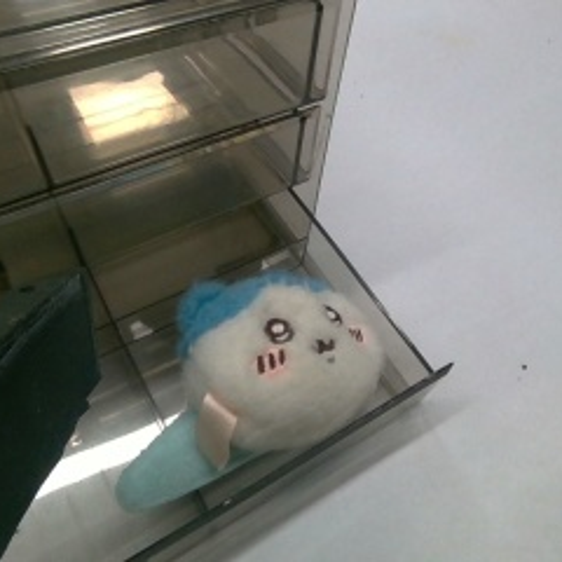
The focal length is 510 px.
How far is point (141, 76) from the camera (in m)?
0.115
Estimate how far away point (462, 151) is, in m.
0.249
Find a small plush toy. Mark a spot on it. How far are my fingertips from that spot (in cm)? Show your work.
Where the fingertips would meet: at (329, 310), depth ≈ 11.2 cm
Small plush toy: at (282, 354), depth ≈ 13.3 cm
Forward = object depth - fingertip depth = 13.3 - 11.2 = 2.1 cm
Right of the fingertips ≈ -1.0 cm
Down from the fingertips ≈ 1.3 cm
Distance = sqrt(forward^2 + right^2 + down^2) = sqrt(2.1^2 + (-1.0)^2 + 1.3^2) = 2.7 cm
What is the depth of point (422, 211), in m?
0.222
